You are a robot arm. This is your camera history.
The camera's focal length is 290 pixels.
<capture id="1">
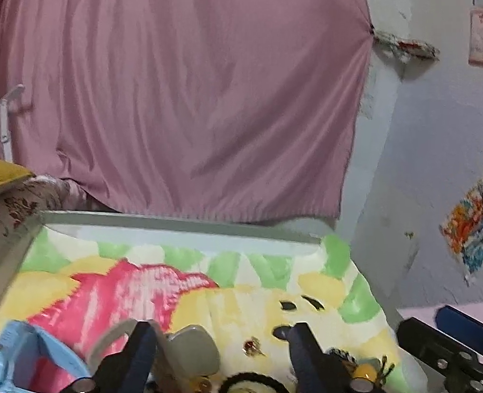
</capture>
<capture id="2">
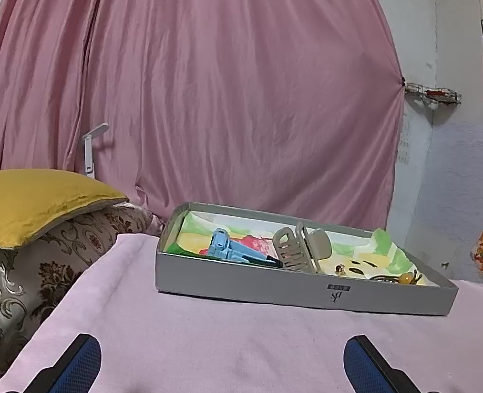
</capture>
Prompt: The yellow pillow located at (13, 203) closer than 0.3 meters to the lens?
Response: no

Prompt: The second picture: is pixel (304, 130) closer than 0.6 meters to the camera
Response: no

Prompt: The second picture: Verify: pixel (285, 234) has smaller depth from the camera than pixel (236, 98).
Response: yes

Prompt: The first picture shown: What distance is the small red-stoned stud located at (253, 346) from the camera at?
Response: The small red-stoned stud located at (253, 346) sits about 0.199 meters away.

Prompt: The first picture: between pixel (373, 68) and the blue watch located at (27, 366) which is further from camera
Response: That would be pixel (373, 68).

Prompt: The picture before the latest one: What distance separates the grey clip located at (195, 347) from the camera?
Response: The depth is 0.131 meters.

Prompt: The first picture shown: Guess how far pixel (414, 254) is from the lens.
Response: Close to 1.094 meters.

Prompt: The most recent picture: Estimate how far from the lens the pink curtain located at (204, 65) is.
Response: It's roughly 1.308 meters from the lens.

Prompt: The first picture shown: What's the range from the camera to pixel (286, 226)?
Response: It's roughly 1.434 meters from the lens.

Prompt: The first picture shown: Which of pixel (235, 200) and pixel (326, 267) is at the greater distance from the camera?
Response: Pixel (235, 200), I'd say.

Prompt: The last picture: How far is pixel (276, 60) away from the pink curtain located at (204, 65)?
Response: About 0.337 meters, straight-line.

